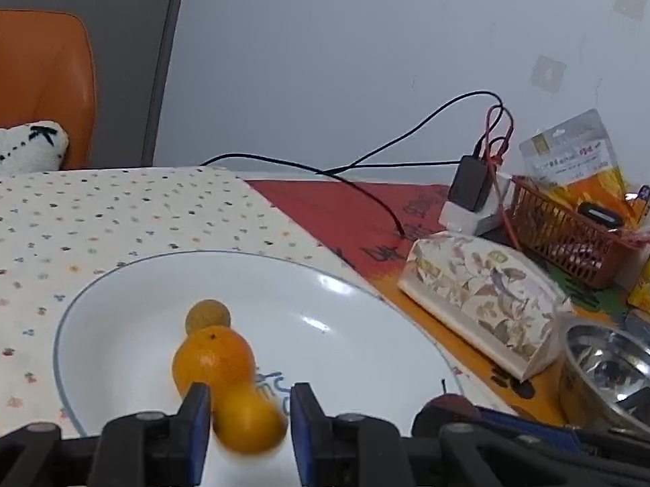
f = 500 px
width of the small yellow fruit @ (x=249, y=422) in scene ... 0.8 inches
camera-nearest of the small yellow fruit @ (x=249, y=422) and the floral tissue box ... the small yellow fruit
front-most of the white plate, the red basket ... the white plate
